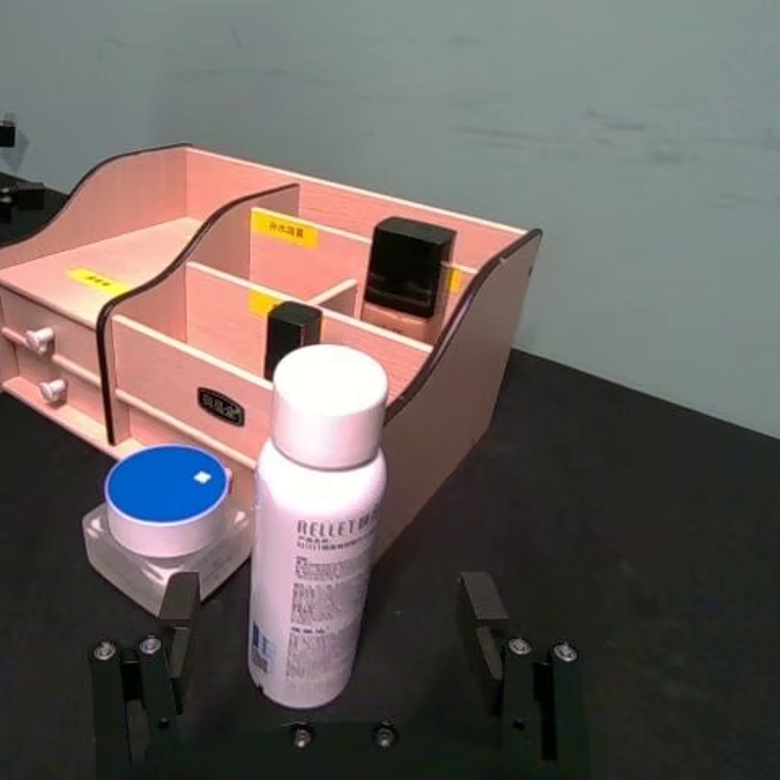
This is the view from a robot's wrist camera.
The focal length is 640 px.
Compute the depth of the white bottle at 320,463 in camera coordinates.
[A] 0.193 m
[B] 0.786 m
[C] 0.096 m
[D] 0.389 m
A
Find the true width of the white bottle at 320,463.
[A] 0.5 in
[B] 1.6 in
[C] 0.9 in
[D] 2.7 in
B
